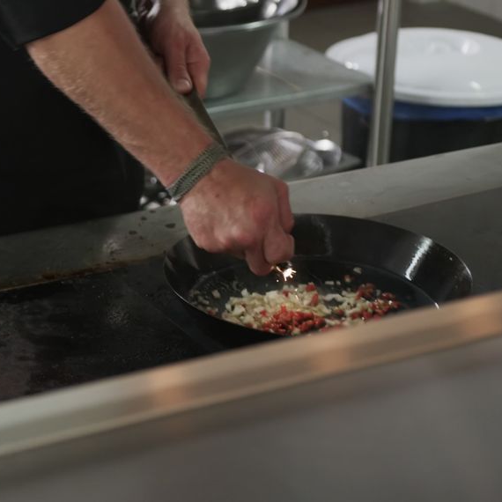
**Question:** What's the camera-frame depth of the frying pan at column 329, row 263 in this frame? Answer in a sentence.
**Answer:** Measured from the camera, the frying pan at column 329, row 263 is 75.0 inches away.

